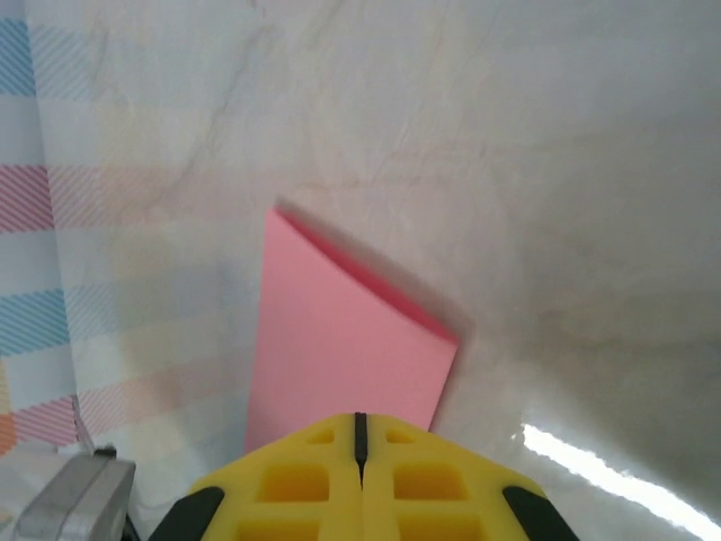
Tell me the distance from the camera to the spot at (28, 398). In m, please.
0.634
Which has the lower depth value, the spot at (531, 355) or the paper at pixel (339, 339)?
spot at (531, 355)
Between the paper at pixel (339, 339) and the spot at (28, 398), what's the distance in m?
0.689
